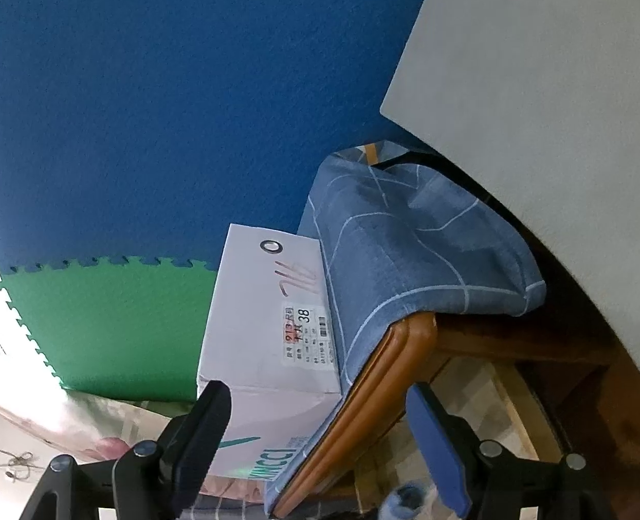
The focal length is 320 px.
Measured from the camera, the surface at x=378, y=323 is 20 cm away.
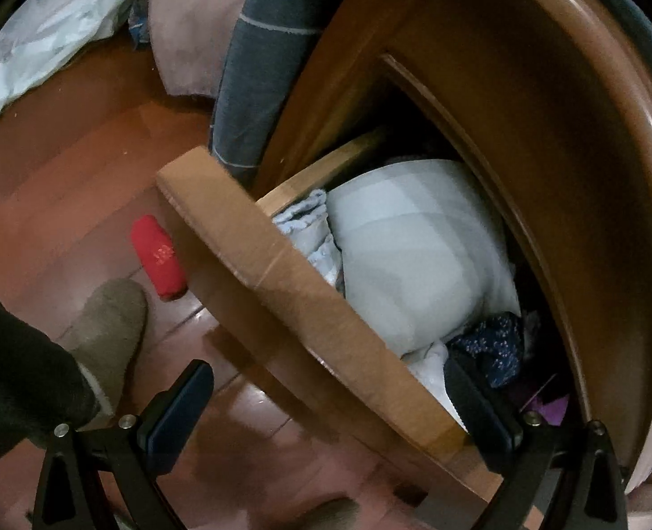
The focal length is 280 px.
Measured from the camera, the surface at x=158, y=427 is 6 cm away.
